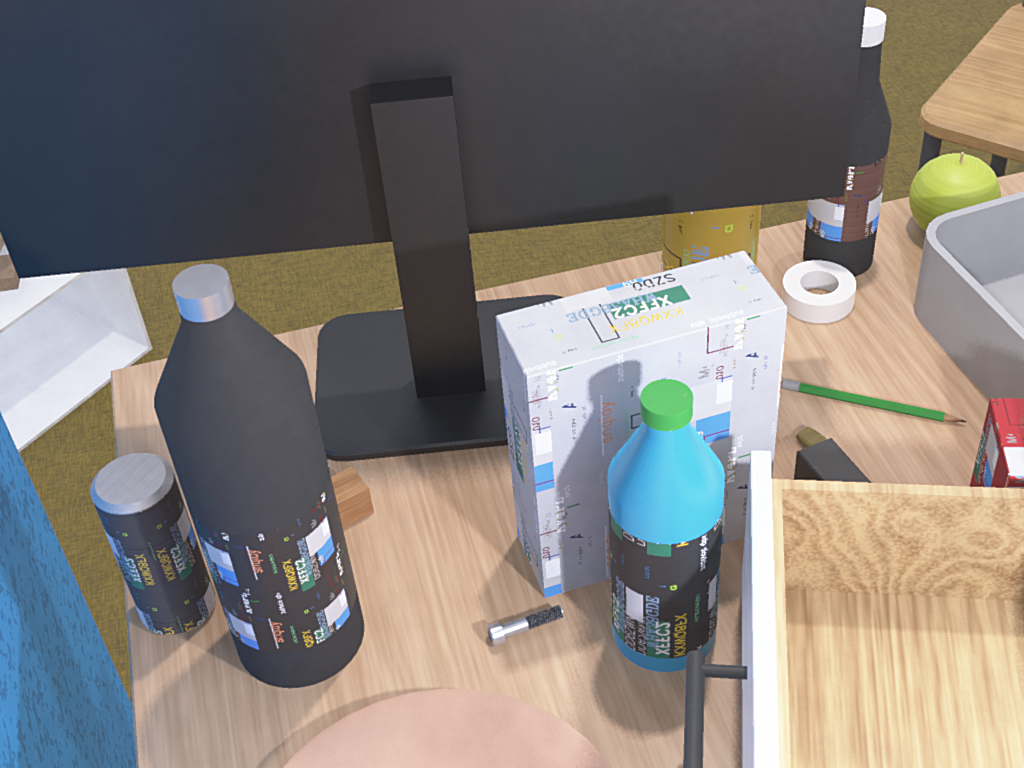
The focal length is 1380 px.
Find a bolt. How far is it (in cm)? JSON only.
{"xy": [522, 625], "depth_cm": 92.6}
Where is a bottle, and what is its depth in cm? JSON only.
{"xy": [665, 534], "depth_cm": 81.1}
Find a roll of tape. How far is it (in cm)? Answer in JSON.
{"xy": [816, 303], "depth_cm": 113.5}
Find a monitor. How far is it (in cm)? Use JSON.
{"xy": [404, 153], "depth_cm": 94.2}
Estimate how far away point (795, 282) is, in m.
1.157
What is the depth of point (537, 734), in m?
0.860
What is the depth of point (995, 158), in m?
2.468
